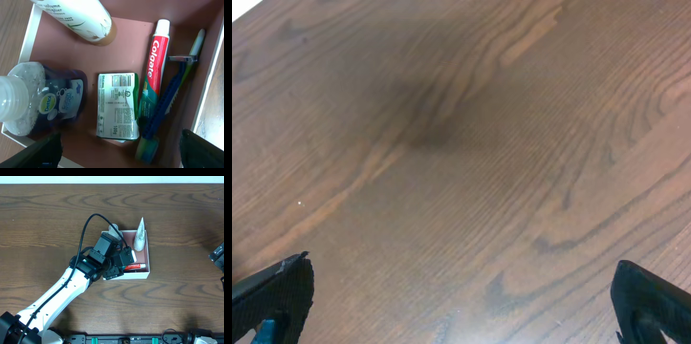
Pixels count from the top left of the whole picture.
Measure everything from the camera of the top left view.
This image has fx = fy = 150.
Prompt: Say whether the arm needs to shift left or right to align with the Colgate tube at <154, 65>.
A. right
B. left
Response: A.

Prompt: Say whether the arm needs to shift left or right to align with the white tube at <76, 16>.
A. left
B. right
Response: A.

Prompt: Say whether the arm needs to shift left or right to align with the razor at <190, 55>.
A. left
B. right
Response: B.

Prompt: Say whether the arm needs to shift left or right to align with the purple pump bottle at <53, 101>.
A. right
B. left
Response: B.

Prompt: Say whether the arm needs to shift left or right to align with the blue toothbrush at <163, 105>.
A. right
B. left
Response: A.

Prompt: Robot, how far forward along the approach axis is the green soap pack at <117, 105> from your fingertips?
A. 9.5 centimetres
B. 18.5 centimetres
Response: A.

